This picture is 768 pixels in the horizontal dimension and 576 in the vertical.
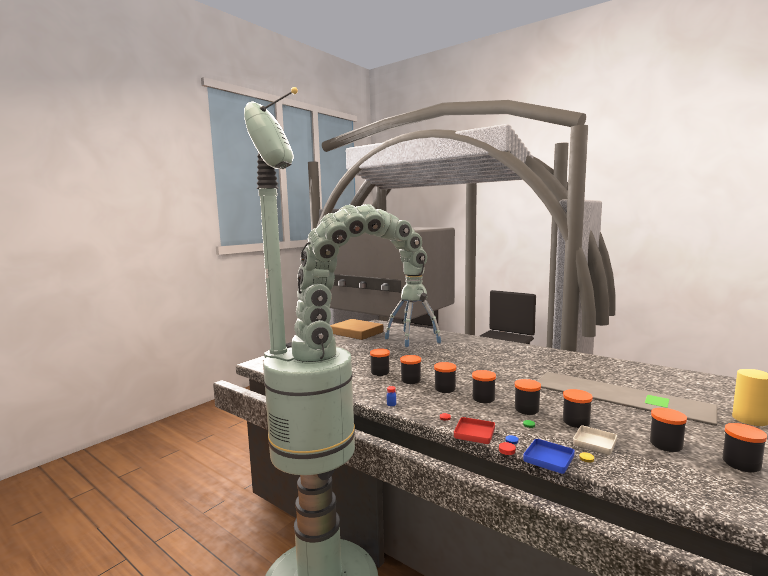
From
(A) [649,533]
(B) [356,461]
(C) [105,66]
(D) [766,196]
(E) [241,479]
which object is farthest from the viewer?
(D) [766,196]

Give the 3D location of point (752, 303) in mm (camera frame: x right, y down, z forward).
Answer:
(2837, 119, 3315)

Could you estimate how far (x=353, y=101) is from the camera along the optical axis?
16.277ft

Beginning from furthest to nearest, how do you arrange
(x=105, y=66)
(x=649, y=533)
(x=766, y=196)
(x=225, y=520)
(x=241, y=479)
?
(x=766, y=196), (x=105, y=66), (x=241, y=479), (x=225, y=520), (x=649, y=533)

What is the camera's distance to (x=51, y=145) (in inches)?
108.78

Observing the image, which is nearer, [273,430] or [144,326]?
[273,430]

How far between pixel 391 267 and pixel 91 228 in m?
2.185

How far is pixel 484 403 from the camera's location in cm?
183.9

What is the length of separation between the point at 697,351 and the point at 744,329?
362mm

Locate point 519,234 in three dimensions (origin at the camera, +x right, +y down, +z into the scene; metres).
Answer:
(1.363, -0.538, 4.331)

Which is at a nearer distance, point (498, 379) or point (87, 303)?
point (498, 379)

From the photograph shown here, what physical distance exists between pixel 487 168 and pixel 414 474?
7.147ft

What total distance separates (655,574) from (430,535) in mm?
898

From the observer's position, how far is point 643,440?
151.5cm

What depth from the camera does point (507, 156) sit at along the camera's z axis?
2658mm

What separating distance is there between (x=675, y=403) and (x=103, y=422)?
355.8 cm

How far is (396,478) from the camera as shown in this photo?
1.595 meters

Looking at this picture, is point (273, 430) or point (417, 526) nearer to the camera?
point (273, 430)

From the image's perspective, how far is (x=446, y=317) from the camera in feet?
16.366

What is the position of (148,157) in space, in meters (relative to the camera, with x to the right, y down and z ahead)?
(-1.771, -0.981, 3.237)

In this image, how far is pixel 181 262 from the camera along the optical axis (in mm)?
3505

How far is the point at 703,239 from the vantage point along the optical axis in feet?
11.286

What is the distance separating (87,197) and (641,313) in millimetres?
4450
